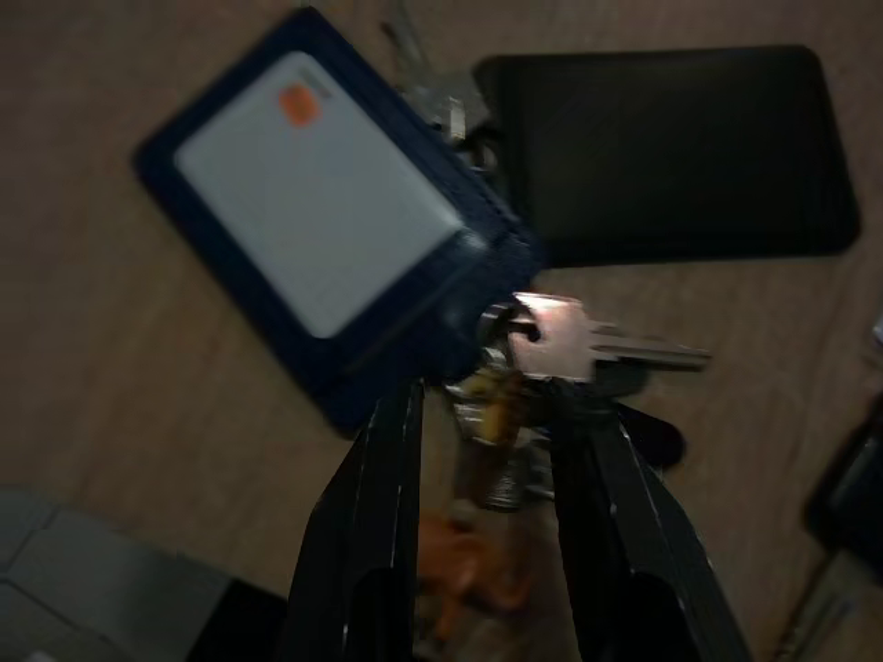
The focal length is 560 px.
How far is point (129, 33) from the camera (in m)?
0.176
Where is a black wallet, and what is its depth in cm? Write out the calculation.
Position in the image: (664, 151)
Endpoints: (498, 163), (841, 147)
Size in pixels = √((841 - 498)² + (163 - 147)²) = 343 px
Physical size ≈ 10.2 cm
Distance = focal length · physical size / size in pixels = 560 · 10.2 / 343 = 16.7 cm
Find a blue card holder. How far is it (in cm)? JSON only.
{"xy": [323, 222], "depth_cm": 15.1}
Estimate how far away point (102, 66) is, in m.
0.173
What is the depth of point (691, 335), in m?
0.155
